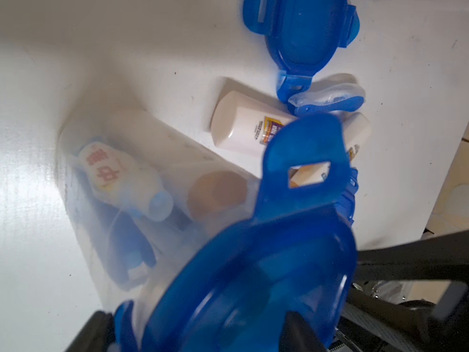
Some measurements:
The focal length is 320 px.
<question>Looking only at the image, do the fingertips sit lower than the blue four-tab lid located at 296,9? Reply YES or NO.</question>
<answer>YES</answer>
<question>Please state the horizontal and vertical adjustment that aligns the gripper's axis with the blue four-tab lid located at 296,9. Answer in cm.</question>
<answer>right by 7.4 cm, up by 6.5 cm</answer>
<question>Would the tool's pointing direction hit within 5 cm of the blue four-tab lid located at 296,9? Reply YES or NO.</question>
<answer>NO</answer>
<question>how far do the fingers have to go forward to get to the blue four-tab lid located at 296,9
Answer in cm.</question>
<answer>19.4 cm</answer>
